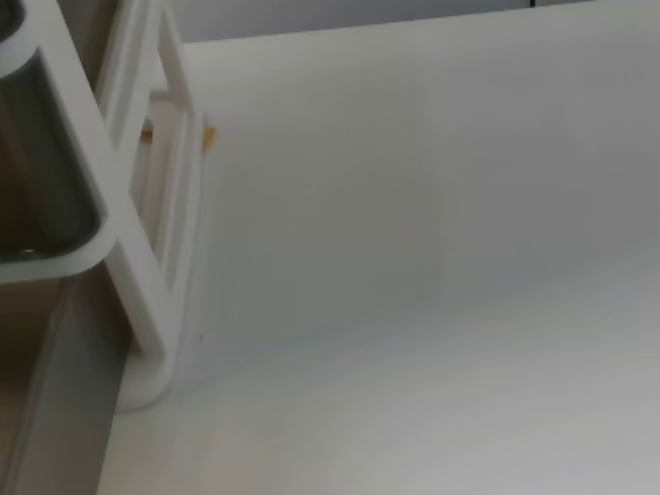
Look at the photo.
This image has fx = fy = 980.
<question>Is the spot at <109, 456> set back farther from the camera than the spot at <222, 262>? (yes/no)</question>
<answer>no</answer>
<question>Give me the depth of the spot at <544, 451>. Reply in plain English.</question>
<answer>Around 42.1 cm.</answer>
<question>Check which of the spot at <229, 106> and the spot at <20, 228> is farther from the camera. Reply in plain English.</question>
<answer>The spot at <229, 106> sits farther back.</answer>
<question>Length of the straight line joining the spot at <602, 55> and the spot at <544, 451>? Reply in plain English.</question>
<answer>That's roughly 29.9 cm.</answer>
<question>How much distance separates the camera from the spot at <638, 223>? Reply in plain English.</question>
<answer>51.2 cm, roughly.</answer>
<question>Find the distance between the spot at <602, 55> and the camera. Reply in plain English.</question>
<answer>Looks like 61.9 cm.</answer>
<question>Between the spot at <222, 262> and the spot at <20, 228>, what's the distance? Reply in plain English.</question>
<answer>Straight line: 15.0 cm.</answer>
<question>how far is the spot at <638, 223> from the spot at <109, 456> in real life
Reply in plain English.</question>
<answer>The distance is about 28.8 cm.</answer>
